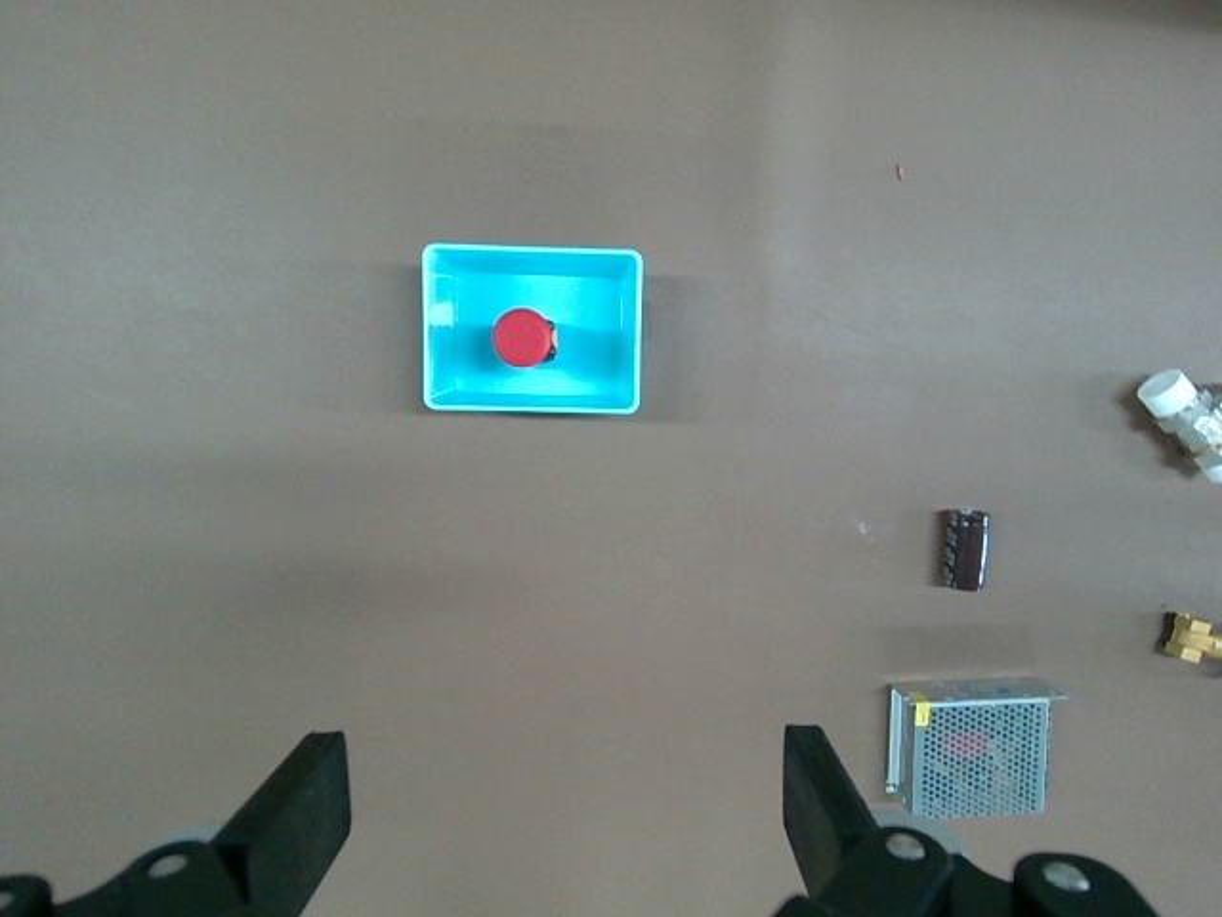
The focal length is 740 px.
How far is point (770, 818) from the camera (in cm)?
62.0
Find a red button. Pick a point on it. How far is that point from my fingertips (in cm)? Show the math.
Where the fingertips would meet: pixel (570, 746), depth ~ 16.4 cm
Red button: pixel (524, 342), depth ~ 48.3 cm
Forward = object depth - fingertip depth = 48.3 - 16.4 = 31.9 cm
Right of the fingertips ~ -5.0 cm
Down from the fingertips ~ -14.3 cm
Distance = sqrt(forward**2 + right**2 + down**2) = sqrt(31.9**2 + (-5.0)**2 + (-14.3)**2) = 35.3 cm
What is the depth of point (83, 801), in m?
0.590
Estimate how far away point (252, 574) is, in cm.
57.4
